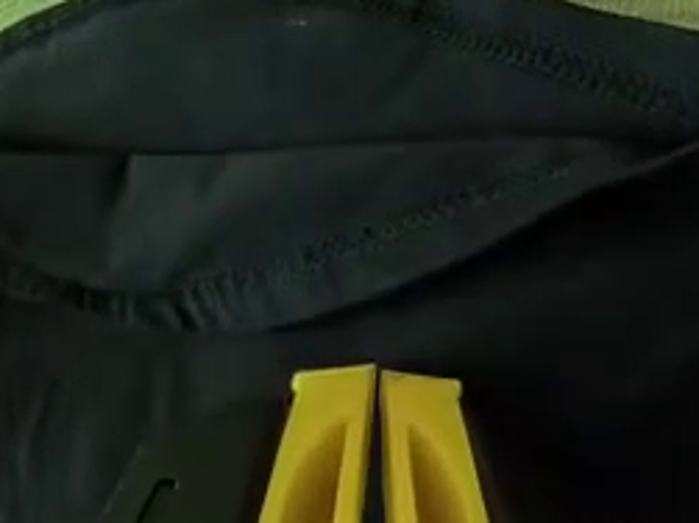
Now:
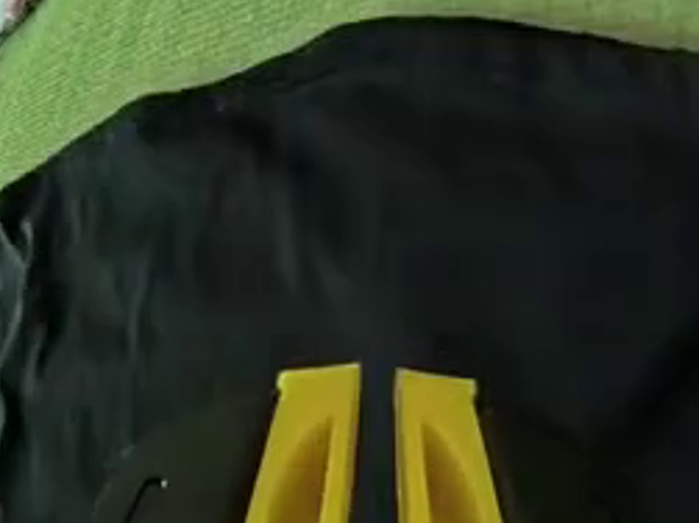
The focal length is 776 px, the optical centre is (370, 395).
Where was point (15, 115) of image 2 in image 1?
out of view
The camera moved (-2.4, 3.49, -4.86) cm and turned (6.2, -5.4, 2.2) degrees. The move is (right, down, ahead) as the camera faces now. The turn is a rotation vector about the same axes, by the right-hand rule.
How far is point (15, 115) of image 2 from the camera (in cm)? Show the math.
In image 1: out of view, so can't triangulate
Depth by eye ~ 63.8 cm
